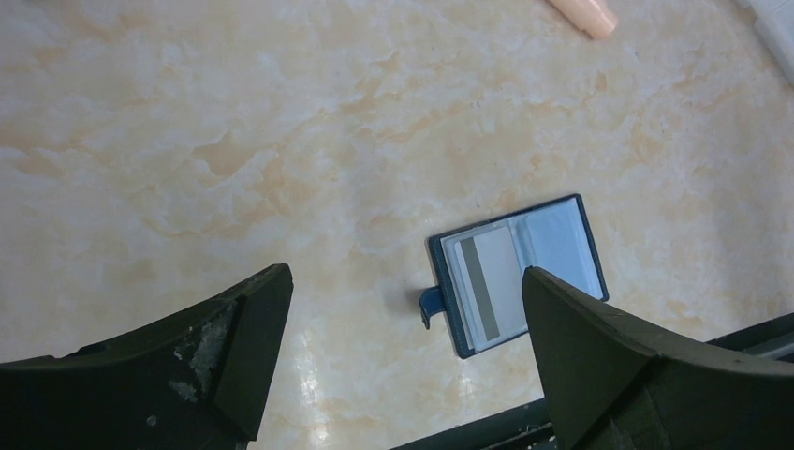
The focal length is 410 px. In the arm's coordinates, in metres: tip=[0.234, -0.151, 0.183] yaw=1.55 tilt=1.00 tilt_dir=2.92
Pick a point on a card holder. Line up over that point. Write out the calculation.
Card holder: pixel (483, 253)
Spot straight below the gripper: (339, 271)
Gap right in the picture ≈ 0.118 m
Gap up in the picture ≈ 0.014 m
Picture right, in the arm's axes = (cos(yaw), sin(yaw)) = (cos(1.55), sin(1.55)) = (0.021, 1.000)
Picture up, in the arm's axes = (-sin(yaw), cos(yaw)) = (-1.000, 0.021)
Move = gap right × picture right + gap up × picture up = 0.118 × (0.021, 1.000) + 0.014 × (-1.000, 0.021) = (-0.012, 0.118) m
Target = tip + move = (0.234, -0.151) + (-0.012, 0.118) = (0.222, -0.033) m
Distance to move = √((-0.012)² + 0.118²) = 0.119 m
Lined up before moving (within 0.02 m)? 0.119 ≥ 0.02, so no
